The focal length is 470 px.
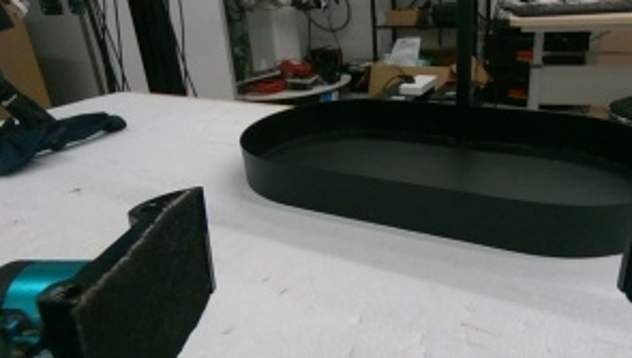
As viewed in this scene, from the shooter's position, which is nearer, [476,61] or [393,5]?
[476,61]

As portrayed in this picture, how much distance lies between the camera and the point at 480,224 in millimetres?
234

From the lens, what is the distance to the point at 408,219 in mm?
259

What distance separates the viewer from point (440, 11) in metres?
2.861

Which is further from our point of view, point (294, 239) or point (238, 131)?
point (238, 131)

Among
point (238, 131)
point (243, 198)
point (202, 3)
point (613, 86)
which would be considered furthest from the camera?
point (202, 3)

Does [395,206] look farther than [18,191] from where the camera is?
No

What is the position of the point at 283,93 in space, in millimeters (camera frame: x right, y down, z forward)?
(-158, -441, 2449)

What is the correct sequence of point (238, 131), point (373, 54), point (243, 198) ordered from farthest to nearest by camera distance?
point (373, 54) > point (238, 131) > point (243, 198)

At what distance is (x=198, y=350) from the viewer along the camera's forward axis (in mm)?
192

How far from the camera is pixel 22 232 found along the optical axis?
31.0cm

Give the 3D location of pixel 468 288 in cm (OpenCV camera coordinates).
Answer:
(7.0, 5.0, 20.8)

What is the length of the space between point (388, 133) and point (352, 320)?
9.44 inches

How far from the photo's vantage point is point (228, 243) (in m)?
0.271

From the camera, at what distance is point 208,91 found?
2.243 meters

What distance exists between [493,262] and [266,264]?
116mm

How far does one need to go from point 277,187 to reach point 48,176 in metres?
0.217

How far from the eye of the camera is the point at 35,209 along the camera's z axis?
344mm

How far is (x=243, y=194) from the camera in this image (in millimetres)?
332

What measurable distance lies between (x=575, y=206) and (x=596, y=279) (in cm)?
3.5

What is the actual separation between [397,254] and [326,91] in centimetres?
227.2

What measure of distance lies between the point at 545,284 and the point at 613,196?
0.372 ft

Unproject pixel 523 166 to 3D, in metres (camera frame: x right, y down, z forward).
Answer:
(0.153, -0.010, 0.329)
